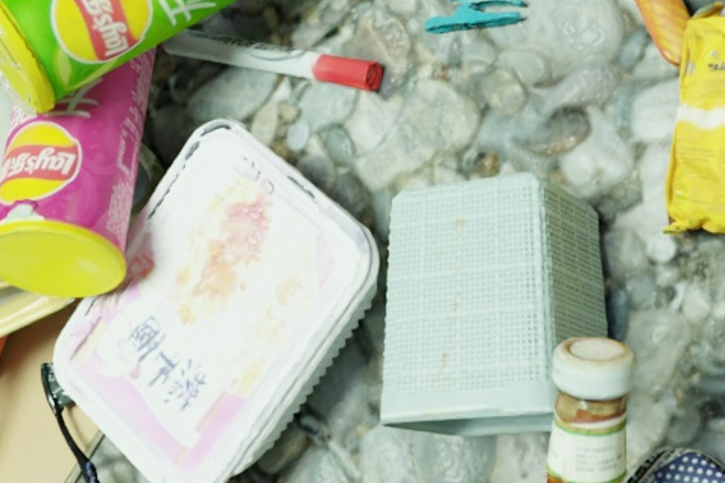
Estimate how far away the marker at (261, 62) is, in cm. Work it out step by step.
Edge pixels: (164, 43), (383, 78)
Actual size parallel to the image plane ≈ 12.2 cm
Apparent size = √((383 - 164)² + (78 - 43)²) = 222 px
Focal length ≈ 1390 px
Distance from the camera = focal length × actual size / apparent size = 1390 × 12.2 / 222 = 76.4 cm
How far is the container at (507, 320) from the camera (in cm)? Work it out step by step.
Edge pixels: (496, 176), (496, 433)
Actual size parallel to the image plane ≈ 12.1 cm
Apparent size = 433 - 176 = 257 px
Distance from the camera = focal length × actual size / apparent size = 1390 × 12.1 / 257 = 65.4 cm
